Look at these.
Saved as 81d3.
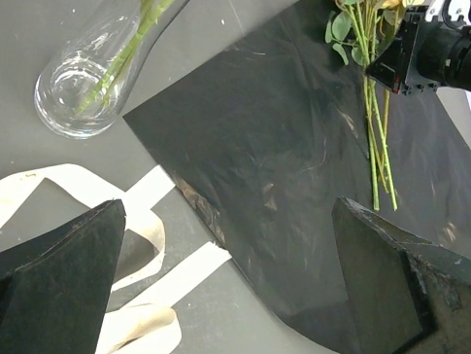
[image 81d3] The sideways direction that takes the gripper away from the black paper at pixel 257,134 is left.
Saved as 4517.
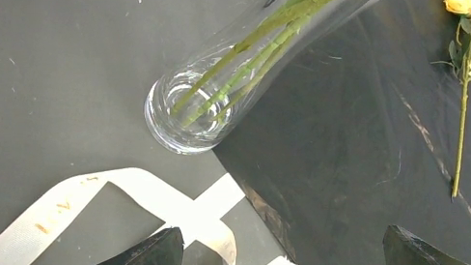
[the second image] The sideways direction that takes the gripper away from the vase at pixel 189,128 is right.
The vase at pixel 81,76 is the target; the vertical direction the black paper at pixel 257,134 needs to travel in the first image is up.
